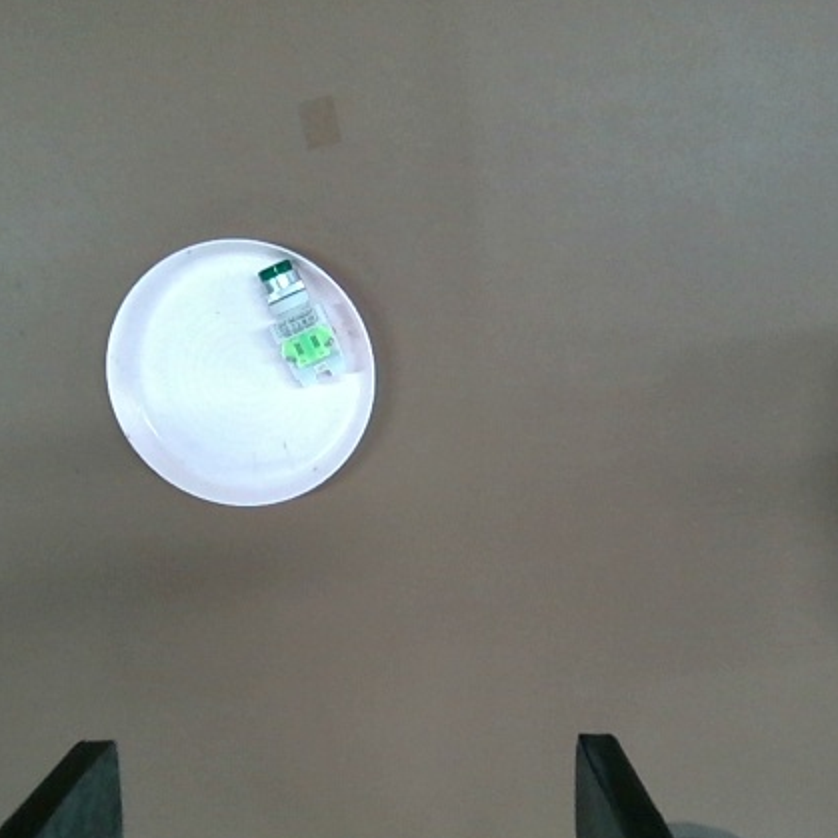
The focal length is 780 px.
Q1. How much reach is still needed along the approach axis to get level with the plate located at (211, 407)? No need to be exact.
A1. 16 inches

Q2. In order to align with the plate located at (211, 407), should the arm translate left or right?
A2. left

